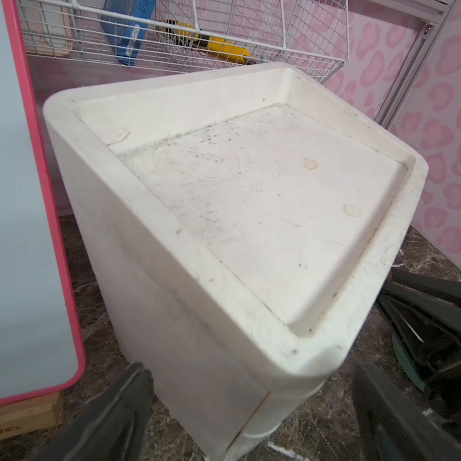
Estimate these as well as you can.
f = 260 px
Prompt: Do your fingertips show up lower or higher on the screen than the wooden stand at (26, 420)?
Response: The fingertips are higher in the picture.

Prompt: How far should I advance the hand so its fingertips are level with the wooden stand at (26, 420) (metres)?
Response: 0.06 m more.

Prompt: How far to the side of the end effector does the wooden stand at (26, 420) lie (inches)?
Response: 7 in left to line up with the wooden stand at (26, 420).

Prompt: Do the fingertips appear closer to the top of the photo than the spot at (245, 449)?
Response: Yes.

